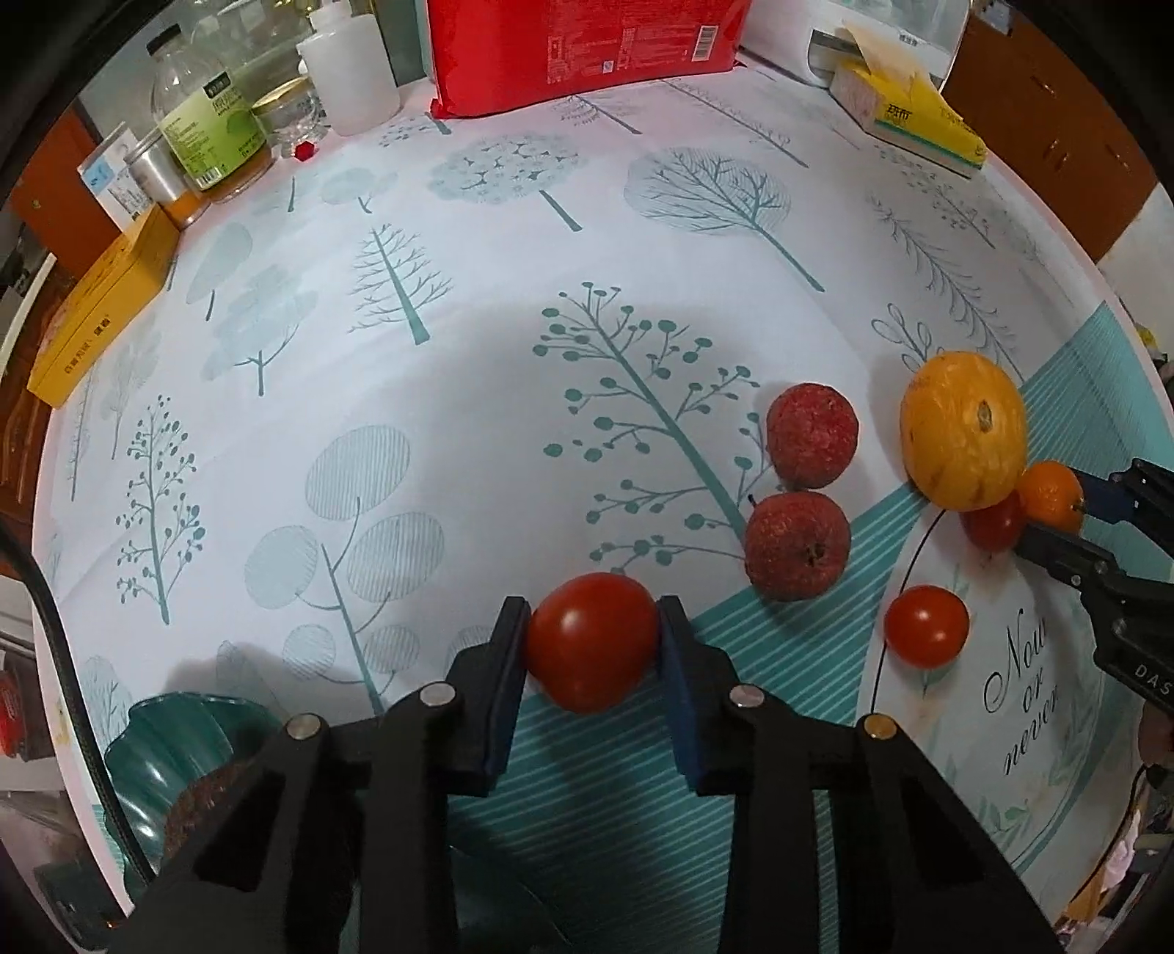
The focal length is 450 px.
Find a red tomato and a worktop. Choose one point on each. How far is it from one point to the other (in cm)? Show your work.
Red tomato: at (591, 641), depth ~ 9.9 cm
Worktop: at (470, 309), depth ~ 16.3 cm
Difference in the image plane ~ 11.6 cm
Depth difference = 16.3 - 9.9 = 6.4 cm
Total distance = sqrt(difference in the image plane**2 + depth difference**2) = sqrt(11.6**2 + 6.4**2) = 13.2 cm
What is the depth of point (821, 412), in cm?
11.8
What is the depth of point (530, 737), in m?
0.12
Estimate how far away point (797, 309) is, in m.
0.16
